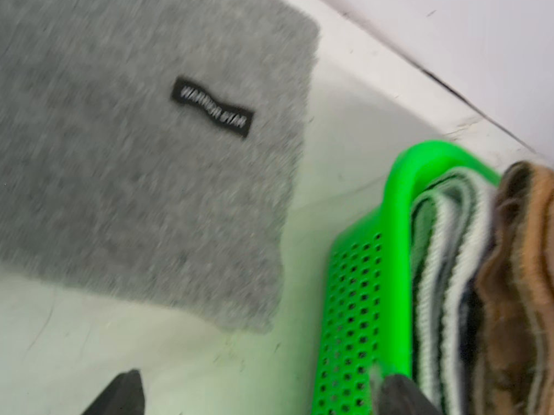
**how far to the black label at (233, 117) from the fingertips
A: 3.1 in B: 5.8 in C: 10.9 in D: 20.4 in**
B

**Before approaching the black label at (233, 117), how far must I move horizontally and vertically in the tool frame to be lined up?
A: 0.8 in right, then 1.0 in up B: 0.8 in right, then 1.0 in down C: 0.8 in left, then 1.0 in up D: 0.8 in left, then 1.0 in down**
C

